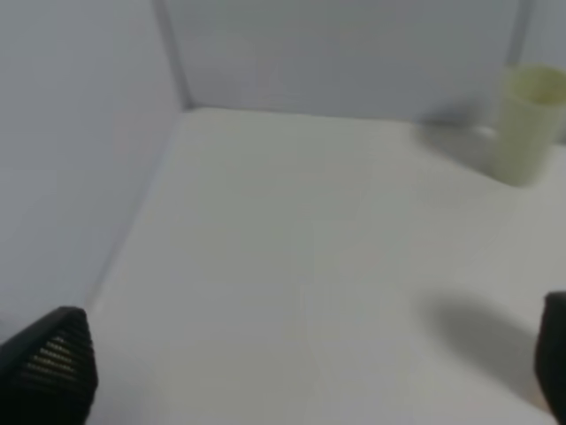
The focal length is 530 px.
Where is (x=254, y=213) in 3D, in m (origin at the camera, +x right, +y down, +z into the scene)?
(-0.035, -0.002, 0.561)

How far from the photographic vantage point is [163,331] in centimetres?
46.2

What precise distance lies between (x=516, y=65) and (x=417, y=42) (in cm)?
10.8

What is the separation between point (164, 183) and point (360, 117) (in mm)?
250

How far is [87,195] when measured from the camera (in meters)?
0.512

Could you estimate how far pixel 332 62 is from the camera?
616mm

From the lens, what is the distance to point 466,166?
0.611 metres

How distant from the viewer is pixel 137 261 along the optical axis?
0.518m

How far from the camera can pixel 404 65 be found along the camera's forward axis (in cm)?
60.2

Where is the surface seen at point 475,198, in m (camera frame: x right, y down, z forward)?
(0.199, -0.018, 0.574)

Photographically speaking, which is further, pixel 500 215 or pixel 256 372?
pixel 500 215

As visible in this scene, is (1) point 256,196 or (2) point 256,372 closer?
(2) point 256,372

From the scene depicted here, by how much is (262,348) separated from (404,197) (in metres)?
0.234

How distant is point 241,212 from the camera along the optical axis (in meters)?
0.563

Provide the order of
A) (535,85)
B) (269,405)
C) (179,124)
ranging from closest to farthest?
(269,405)
(535,85)
(179,124)

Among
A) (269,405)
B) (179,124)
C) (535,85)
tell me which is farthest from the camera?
(179,124)

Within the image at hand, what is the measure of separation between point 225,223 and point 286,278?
3.74 inches

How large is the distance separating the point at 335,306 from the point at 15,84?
0.315 metres

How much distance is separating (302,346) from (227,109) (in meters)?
0.362

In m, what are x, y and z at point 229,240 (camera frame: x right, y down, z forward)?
(-0.058, 0.024, 0.534)

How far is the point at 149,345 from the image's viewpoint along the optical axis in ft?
1.487

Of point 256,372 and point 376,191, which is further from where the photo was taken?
point 376,191

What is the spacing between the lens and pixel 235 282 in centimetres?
49.7
